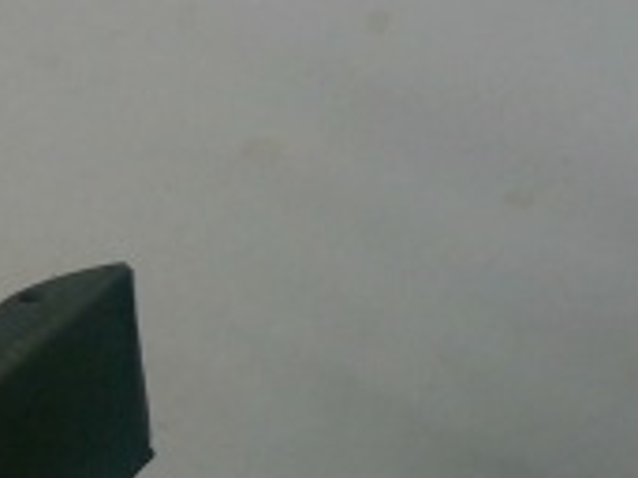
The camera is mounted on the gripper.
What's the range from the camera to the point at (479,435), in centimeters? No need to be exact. 15 cm.
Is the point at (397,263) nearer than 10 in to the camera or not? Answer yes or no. Yes.
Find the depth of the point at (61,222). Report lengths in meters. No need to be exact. 0.19 m.
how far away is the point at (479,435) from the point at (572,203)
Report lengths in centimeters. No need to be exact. 5 cm.
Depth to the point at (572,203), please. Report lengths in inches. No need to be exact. 7 in.
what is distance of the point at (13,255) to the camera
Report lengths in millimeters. 189 mm.
